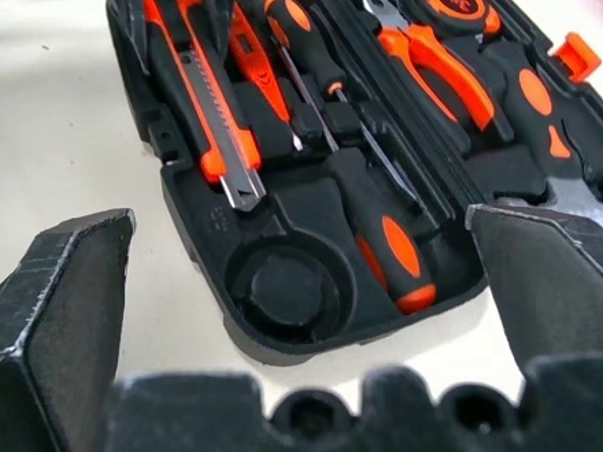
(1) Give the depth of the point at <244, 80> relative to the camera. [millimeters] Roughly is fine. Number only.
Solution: 299
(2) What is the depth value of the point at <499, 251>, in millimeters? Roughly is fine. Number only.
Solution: 96
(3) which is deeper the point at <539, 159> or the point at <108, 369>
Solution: point at <539, 159>
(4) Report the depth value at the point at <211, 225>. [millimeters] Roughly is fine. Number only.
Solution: 245
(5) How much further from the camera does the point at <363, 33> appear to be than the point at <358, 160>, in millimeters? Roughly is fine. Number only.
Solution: 48
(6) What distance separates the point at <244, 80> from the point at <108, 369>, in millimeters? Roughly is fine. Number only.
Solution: 242
